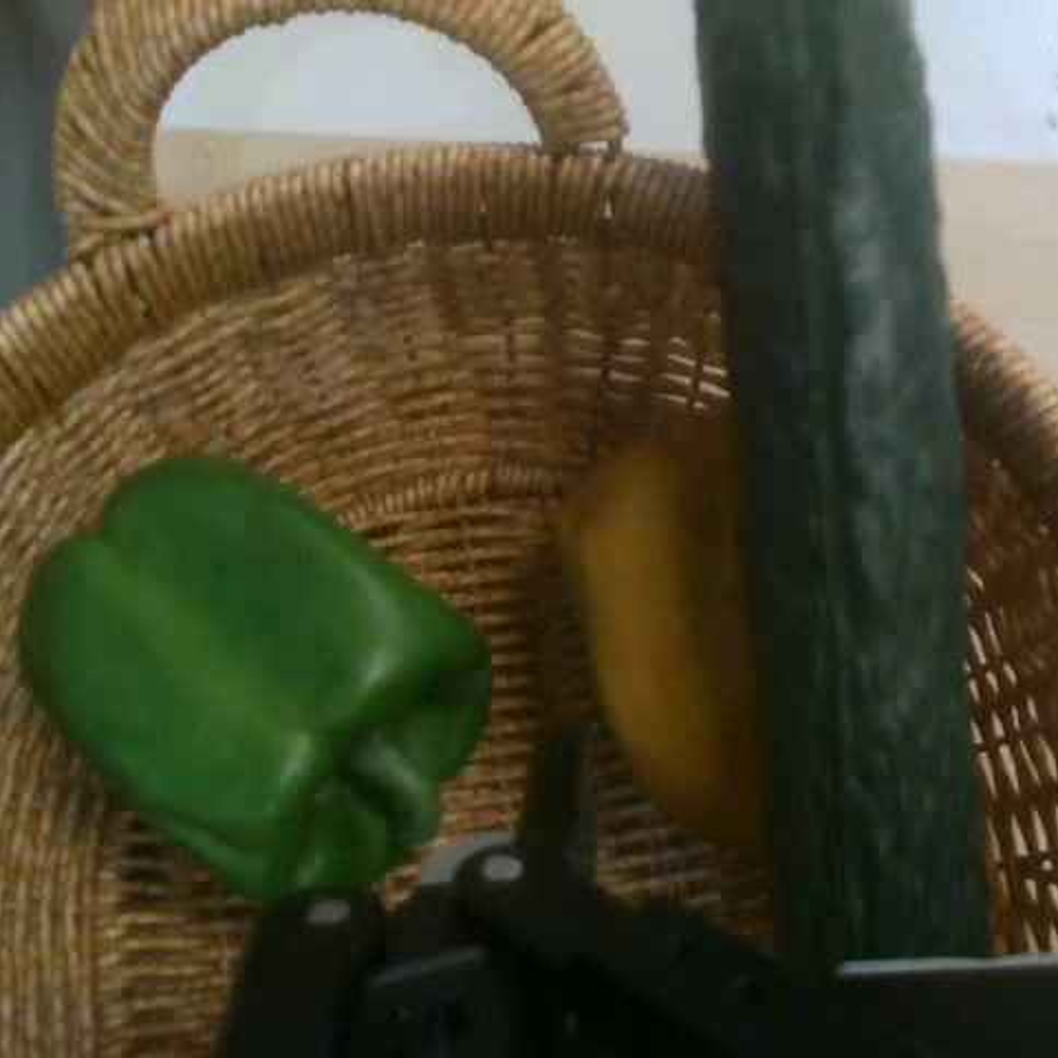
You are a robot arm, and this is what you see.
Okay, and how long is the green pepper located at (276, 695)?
3.3 inches.
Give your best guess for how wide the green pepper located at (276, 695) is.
2.4 inches.
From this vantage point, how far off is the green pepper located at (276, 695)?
9.1 inches.
